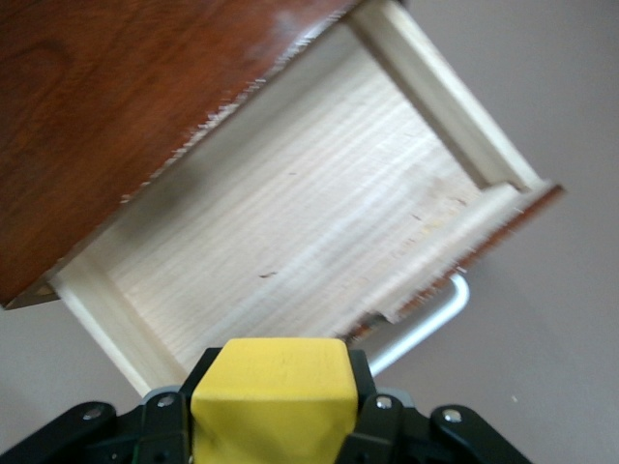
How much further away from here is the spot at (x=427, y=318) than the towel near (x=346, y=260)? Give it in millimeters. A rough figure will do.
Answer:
I can't spot any towel.
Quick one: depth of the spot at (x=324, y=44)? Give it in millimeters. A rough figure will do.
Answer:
306 mm
